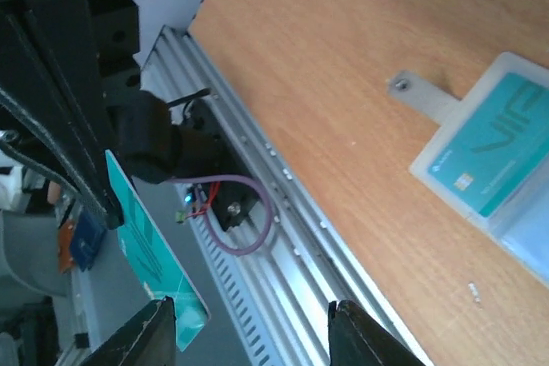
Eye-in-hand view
Q: how far till the fingertips are even with the pale card holder at pixel (532,205)
No need to be exact.
A: Around 138 mm.
Q: Compared with the jaws, is the pale card holder at pixel (532,205) on the left or the right?
A: Right.
